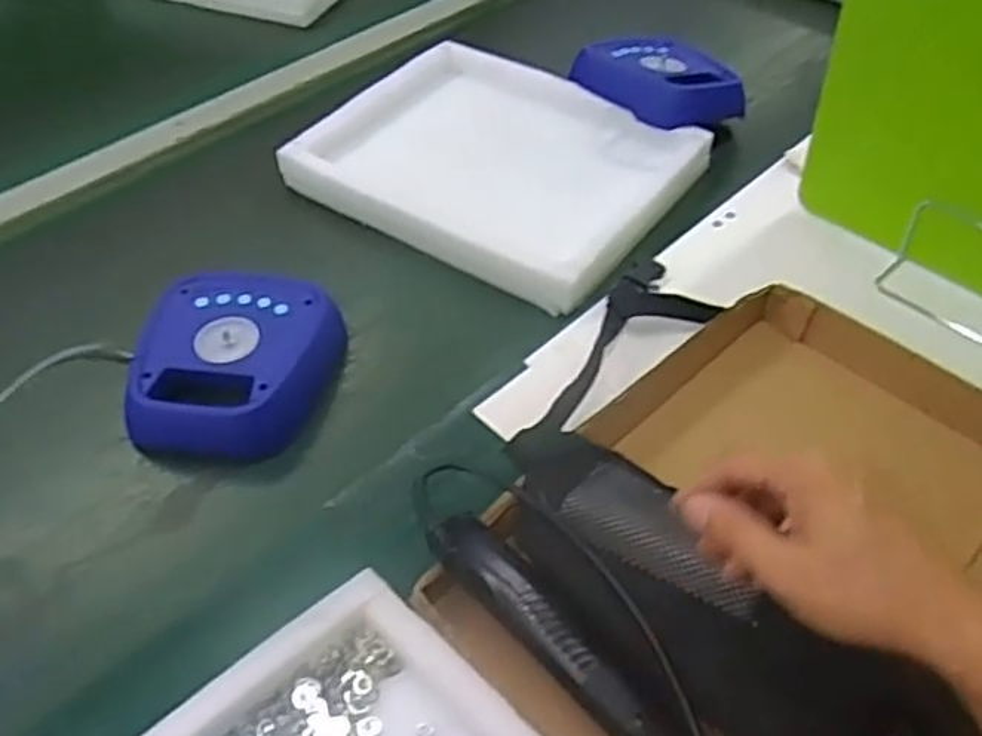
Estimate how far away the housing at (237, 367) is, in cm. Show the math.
Endpoints: (129, 364), (344, 364)
Physical size ≈ 17.9 cm
Size in the image = 344 - 129 = 215 px
Focal length ≈ 870 px
Depth = focal length · physical size / size in the image = 870 · 17.9 / 215 = 72.4 cm
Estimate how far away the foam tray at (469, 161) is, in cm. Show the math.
Endpoints: (277, 161), (712, 134)
Physical size ≈ 45.4 cm
Size in the image = √((712 - 277)² + (161 - 134)²) = 436 px
Depth = focal length · physical size / size in the image = 870 · 45.4 / 436 = 90.6 cm
